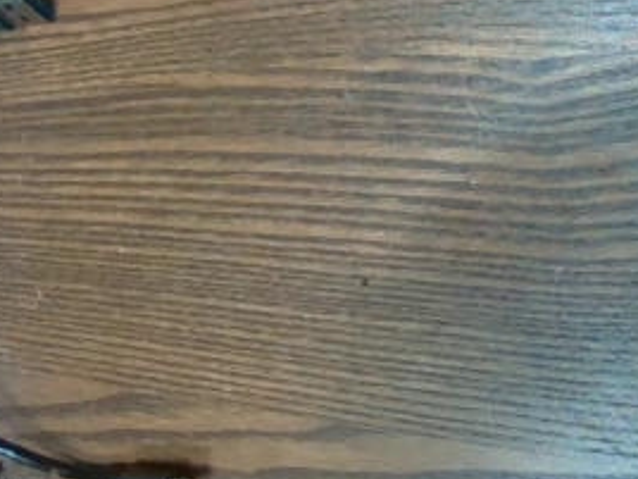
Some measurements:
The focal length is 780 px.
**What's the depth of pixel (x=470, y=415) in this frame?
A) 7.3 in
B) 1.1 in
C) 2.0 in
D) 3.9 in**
A)

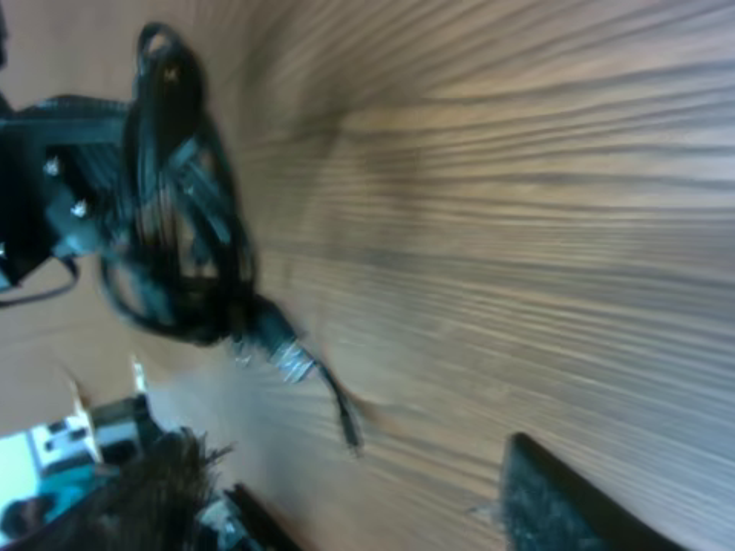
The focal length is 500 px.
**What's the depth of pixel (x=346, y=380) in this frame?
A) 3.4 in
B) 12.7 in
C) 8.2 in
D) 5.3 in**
B)

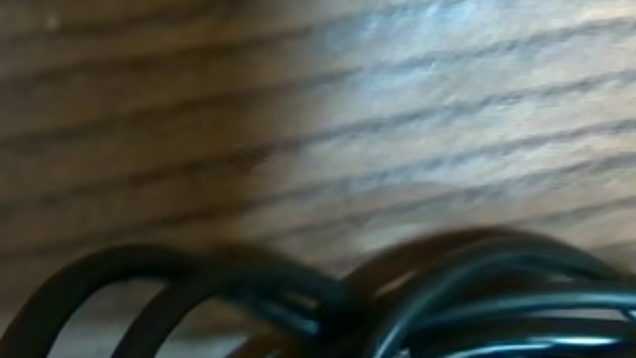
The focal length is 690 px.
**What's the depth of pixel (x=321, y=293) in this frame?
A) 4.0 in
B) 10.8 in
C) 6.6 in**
A)

